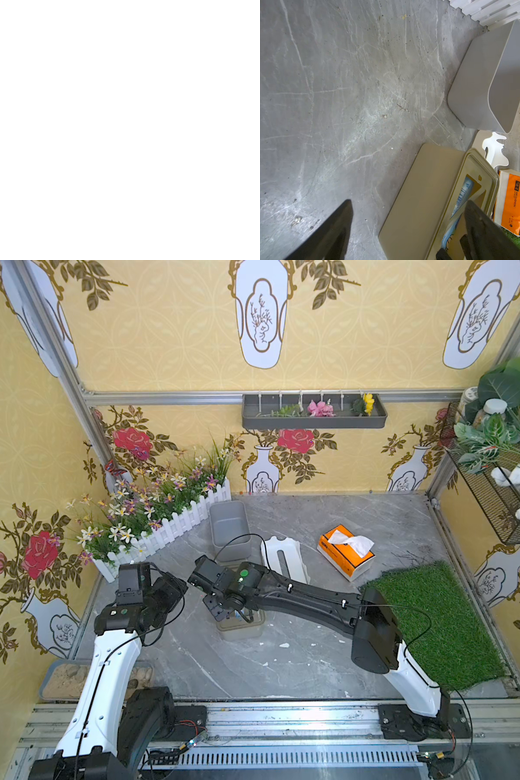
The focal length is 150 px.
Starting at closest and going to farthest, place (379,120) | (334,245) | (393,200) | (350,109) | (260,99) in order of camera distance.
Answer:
(334,245) < (260,99) < (350,109) < (379,120) < (393,200)

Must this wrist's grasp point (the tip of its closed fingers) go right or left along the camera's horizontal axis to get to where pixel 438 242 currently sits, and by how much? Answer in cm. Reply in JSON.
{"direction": "right", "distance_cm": 5.2}

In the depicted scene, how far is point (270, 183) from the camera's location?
17.3 centimetres

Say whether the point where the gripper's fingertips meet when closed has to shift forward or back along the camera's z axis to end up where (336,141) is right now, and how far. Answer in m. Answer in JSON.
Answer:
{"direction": "forward", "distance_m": 0.103}

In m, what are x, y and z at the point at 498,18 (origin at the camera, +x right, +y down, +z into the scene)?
(0.250, -0.240, 0.300)

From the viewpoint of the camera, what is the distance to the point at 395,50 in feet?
0.741

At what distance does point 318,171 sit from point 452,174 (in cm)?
17.7

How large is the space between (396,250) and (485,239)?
18.2cm

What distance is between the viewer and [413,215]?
0.700 feet

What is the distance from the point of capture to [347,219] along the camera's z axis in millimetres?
94

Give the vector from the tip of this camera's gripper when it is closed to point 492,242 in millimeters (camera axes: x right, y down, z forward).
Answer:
(34, -1, -35)

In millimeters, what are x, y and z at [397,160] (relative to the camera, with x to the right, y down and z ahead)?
(15, 48, 247)

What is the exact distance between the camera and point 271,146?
169 mm

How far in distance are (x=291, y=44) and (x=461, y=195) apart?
0.299 meters

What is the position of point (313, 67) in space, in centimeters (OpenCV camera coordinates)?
(-8.8, -6.9, 17.9)

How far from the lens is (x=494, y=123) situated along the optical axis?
0.243m

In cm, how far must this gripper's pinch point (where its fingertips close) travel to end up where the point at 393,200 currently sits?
16.8

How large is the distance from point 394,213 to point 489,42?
34.1cm

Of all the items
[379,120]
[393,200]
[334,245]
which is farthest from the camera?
[393,200]

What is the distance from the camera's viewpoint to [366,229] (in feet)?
0.759

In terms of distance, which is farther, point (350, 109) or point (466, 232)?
point (466, 232)

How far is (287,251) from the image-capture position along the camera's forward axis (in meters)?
0.186

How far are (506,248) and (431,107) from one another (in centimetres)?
23.6

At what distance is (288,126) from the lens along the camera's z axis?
0.174m

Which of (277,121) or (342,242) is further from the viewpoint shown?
(277,121)

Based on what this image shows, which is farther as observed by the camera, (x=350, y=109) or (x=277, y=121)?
(x=350, y=109)

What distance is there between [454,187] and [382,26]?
0.236 meters
